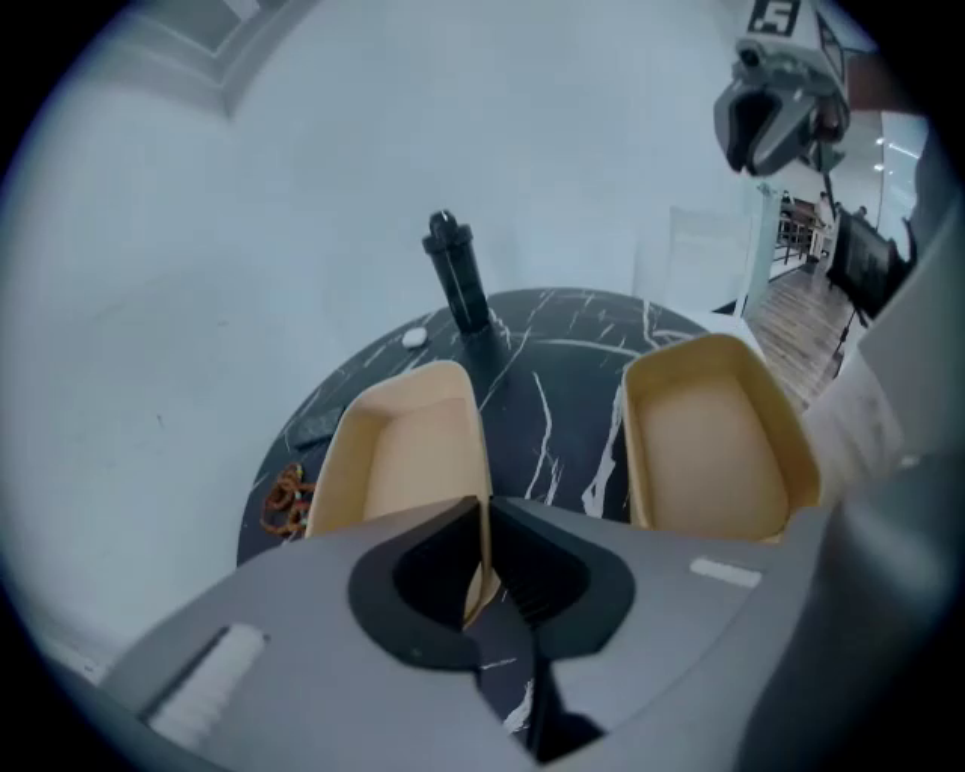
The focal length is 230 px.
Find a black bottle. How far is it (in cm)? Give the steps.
Location: (456, 279)
Edges: (437, 277), (477, 268)
Size in pixels = sqrt((477 - 437)^2 + (277 - 268)^2) = 41 px
Real size ≈ 7.5 cm
Distance = focal length * real size / size in pixels = 230 * 7.5 / 41 = 42.1 cm
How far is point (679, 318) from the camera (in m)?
0.309
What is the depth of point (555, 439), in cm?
22.8
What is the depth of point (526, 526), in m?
0.077
